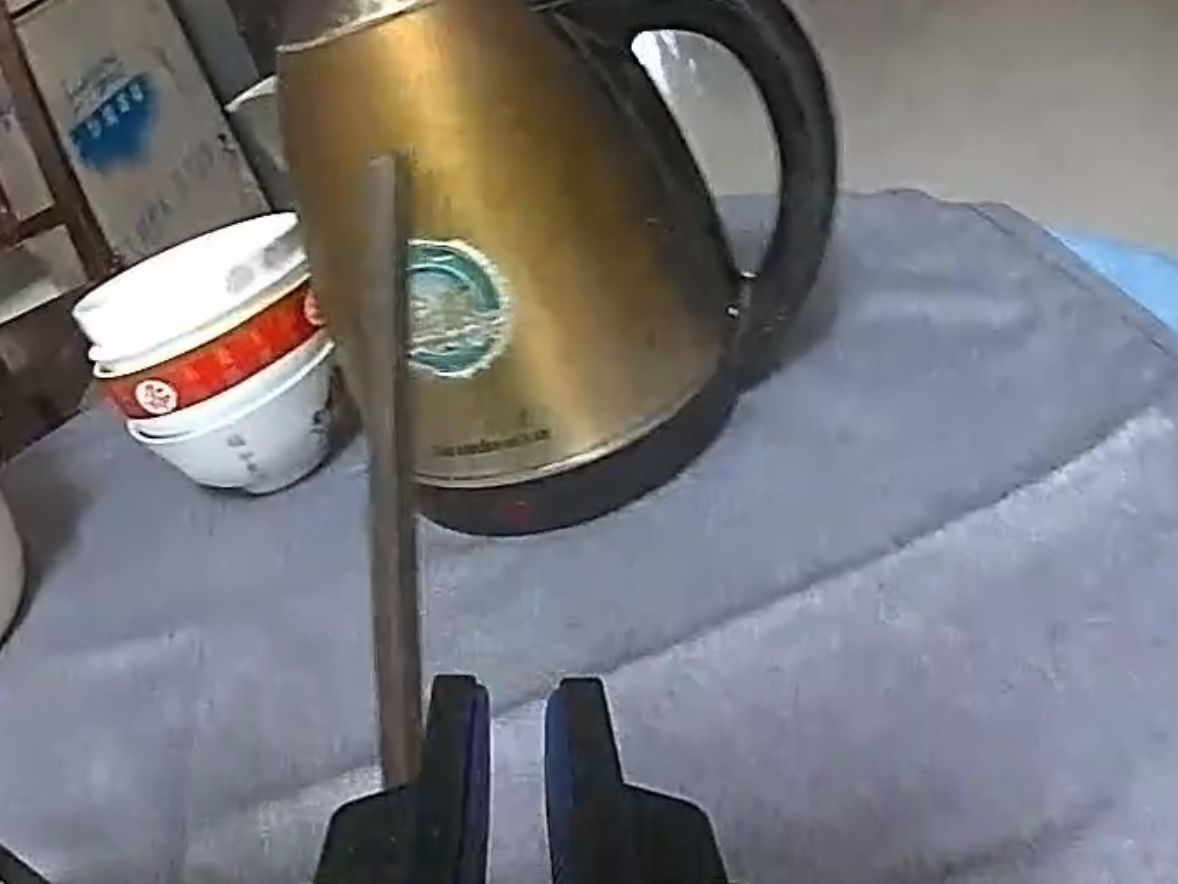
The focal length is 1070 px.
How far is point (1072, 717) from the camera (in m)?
0.246
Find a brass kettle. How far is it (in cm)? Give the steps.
Location: (592, 331)
Edges: (298, 201), (818, 267)
Size in the image = √((818 − 298)² + (267 − 201)²) = 524 px
Actual size ≈ 18.8 cm
Distance from the camera = focal length × actual size / size in the image = 1070 × 18.8 / 524 = 38.4 cm
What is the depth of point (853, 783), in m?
0.260
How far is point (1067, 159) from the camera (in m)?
1.661
